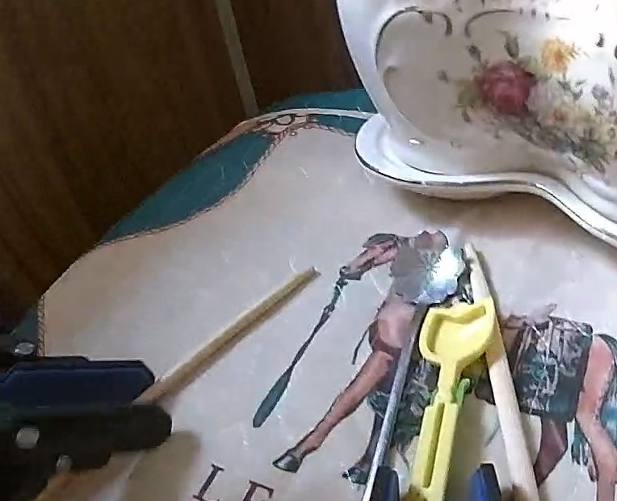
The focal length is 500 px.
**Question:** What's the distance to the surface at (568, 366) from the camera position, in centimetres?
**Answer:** It's roughly 13.2 centimetres from the lens.

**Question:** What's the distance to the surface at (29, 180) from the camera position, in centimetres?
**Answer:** 38.2 centimetres or so.

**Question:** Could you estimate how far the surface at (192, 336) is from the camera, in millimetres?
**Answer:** The surface at (192, 336) sits about 189 millimetres away.

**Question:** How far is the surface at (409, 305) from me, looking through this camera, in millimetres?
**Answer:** 168 millimetres from the camera.

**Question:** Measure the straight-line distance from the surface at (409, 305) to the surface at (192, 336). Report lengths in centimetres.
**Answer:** Around 8.4 centimetres, point to point.

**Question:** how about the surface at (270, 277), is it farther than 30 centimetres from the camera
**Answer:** no

